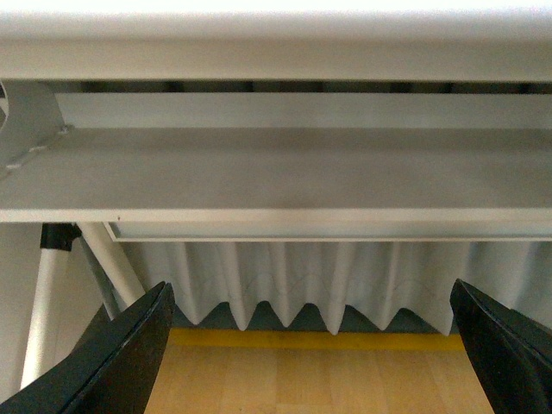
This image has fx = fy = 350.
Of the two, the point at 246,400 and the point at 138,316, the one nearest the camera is the point at 138,316.
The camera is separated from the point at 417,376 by 746 millimetres.
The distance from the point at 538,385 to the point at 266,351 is 783 millimetres.
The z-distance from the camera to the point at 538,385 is 70 millimetres.
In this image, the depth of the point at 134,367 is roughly 78 millimetres.
